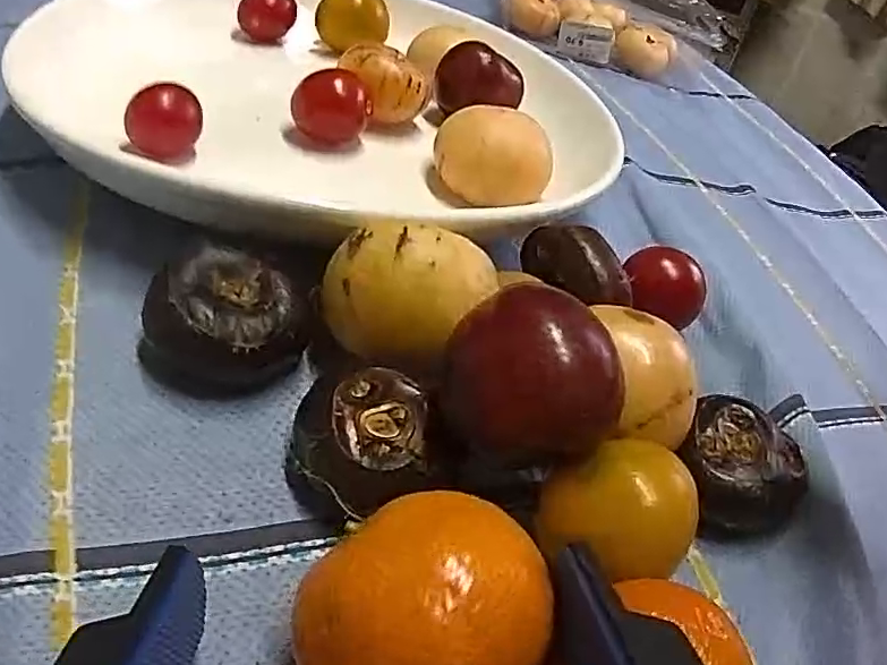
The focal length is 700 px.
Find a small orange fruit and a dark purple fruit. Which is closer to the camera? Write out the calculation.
Small orange fruit: at (423, 624), depth ≈ 10.4 cm
Dark purple fruit: at (228, 322), depth ≈ 16.7 cm
Depths: 10.4 < 16.7
Closer: small orange fruit
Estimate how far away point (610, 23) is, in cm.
45.0
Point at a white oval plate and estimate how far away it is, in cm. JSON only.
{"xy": [77, 61], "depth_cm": 25.3}
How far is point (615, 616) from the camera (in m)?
0.094
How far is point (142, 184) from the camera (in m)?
0.180
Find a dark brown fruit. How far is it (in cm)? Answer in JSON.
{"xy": [750, 470], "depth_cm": 17.4}
